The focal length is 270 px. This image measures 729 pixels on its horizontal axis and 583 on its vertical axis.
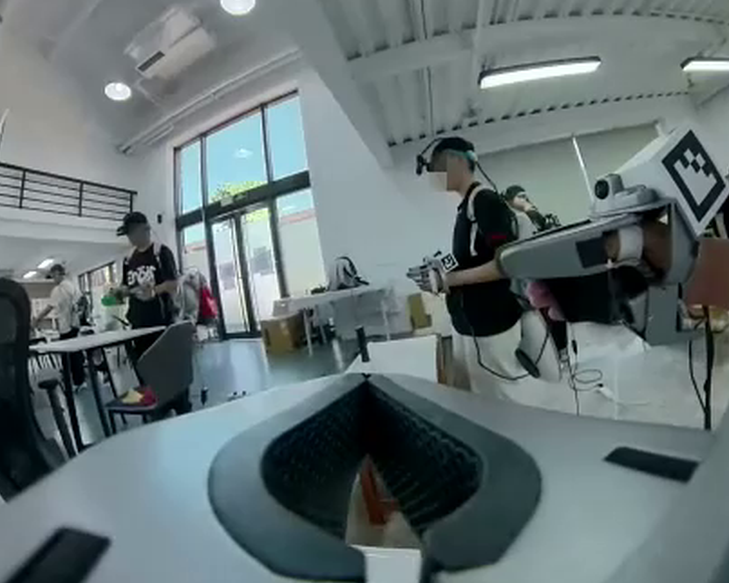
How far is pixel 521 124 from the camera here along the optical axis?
3.067 m

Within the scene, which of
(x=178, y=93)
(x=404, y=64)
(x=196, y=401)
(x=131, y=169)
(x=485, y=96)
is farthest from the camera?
(x=131, y=169)

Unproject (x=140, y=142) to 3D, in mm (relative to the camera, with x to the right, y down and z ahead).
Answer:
(-5032, -3060, 4437)

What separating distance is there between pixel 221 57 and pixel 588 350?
692.6cm

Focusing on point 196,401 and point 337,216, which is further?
point 337,216

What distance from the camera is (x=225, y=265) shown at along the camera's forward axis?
15.809 ft

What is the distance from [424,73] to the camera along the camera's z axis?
6.381ft

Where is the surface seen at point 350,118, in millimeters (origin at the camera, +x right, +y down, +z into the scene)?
(-147, -1618, 2230)

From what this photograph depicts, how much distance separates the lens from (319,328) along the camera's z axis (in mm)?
3879

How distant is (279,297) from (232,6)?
4617 millimetres

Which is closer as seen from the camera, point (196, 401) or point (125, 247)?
point (196, 401)

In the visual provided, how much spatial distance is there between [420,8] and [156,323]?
2925 mm

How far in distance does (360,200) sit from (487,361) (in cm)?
314.4

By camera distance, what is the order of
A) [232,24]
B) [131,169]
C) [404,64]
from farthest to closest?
1. [131,169]
2. [232,24]
3. [404,64]

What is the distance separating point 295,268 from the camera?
4.436 meters

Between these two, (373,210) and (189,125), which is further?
(189,125)

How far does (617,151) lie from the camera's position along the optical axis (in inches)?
113.27

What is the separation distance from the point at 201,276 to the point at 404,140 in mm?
4308

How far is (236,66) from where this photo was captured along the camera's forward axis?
3.528 metres

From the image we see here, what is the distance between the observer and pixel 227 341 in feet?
15.639

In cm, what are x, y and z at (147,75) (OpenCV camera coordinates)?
(-405.0, -370.8, 319.0)

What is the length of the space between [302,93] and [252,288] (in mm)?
3505

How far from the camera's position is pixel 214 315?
467.8 cm
